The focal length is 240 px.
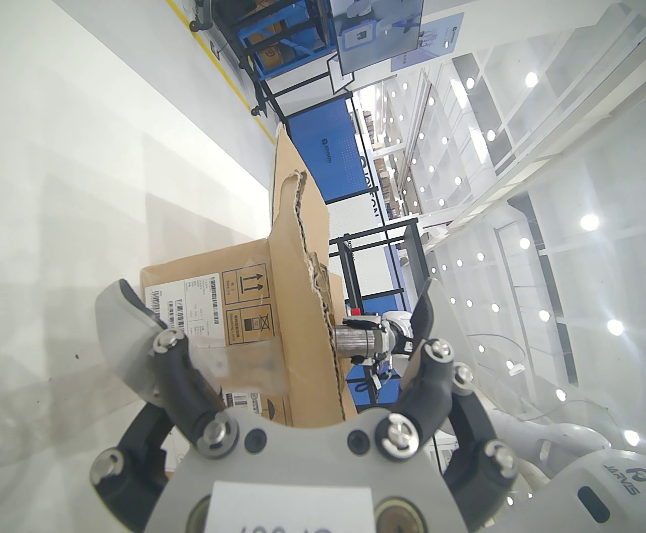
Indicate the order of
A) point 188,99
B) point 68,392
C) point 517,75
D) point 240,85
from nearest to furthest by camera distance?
1. point 68,392
2. point 188,99
3. point 240,85
4. point 517,75

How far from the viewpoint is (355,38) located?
2.191m

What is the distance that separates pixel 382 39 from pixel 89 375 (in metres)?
3.301

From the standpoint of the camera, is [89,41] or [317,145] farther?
[317,145]

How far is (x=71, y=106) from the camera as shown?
0.214m

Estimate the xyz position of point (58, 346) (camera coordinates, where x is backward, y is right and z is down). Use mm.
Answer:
(-179, -200, 60)

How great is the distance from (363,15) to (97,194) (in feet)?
9.484

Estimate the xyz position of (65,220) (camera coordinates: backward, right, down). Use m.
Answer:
(-0.198, -0.213, -0.044)

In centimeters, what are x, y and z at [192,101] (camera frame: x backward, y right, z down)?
(-154.4, -77.0, -112.7)

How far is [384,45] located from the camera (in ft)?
7.670

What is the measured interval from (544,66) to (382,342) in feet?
15.446

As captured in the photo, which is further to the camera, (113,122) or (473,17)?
(473,17)

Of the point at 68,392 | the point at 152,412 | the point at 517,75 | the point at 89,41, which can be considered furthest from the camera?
the point at 517,75

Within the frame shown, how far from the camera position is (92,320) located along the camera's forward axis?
20.8cm

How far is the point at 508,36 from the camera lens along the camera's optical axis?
2.809m

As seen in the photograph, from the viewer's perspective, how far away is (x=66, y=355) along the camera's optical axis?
0.183 m

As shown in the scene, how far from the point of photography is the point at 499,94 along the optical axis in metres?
3.490

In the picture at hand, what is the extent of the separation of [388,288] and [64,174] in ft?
11.092

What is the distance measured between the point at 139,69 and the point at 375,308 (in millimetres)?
3214

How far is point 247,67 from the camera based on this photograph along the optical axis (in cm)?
234.3

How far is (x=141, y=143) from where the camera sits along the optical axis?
0.967 feet

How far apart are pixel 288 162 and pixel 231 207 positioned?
0.872ft
